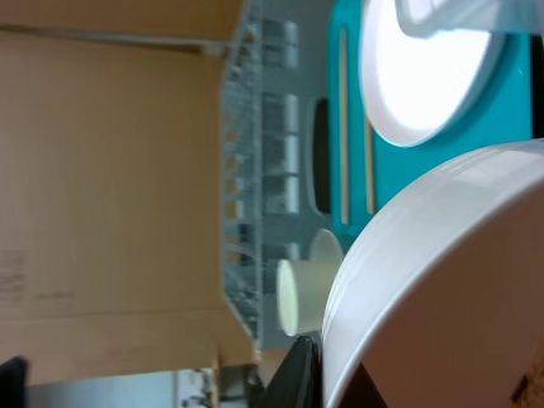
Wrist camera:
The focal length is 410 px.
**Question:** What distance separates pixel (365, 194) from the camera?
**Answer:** Maybe 16.8 inches.

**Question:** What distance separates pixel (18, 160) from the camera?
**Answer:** Maybe 38.9 inches.

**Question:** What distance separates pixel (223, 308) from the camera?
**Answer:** Maybe 41.7 inches.

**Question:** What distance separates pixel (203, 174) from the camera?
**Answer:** Maybe 42.2 inches.

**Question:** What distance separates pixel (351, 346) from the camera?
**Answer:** Maybe 2.7 inches.

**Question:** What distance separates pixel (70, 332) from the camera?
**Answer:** Maybe 38.8 inches.

